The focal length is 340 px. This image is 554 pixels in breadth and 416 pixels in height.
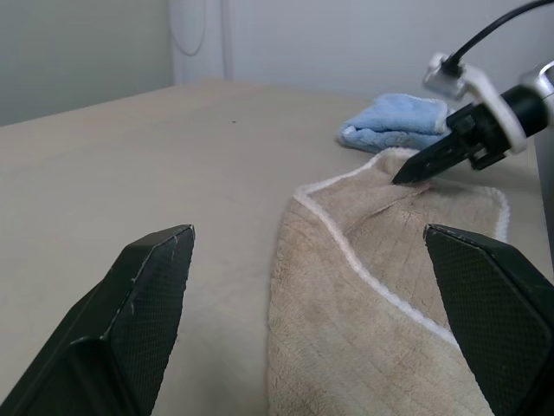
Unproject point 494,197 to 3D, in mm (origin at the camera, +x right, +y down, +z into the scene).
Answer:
(231, -13, 362)

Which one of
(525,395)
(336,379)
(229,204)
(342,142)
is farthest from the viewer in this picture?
(342,142)

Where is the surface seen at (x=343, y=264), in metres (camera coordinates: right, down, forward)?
(0.049, 0.041, 0.256)

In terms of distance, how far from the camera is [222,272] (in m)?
0.262

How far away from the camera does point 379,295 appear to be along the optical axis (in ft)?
0.758

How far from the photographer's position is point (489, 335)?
0.072 metres

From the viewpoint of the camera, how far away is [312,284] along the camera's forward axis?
24.1cm

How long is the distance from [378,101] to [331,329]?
1.407 ft

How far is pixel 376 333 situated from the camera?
0.205 m

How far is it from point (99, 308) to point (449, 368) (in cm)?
19.2

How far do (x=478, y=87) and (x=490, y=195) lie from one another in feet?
0.403

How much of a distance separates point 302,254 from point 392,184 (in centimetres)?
17.0

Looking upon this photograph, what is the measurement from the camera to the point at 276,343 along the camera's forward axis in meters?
0.201

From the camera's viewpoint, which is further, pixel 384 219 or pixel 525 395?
pixel 384 219

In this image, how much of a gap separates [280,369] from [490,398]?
131mm

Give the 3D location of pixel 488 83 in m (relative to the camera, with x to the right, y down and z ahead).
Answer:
(0.189, -0.112, 0.304)

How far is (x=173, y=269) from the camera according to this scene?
86 mm

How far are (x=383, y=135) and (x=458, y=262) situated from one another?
16.52 inches

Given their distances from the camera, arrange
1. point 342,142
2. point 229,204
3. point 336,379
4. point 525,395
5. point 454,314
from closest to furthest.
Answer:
point 525,395
point 454,314
point 336,379
point 229,204
point 342,142

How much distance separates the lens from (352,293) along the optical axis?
23.3 centimetres

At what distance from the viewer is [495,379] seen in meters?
0.070

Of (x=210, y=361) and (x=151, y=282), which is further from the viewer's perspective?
(x=210, y=361)
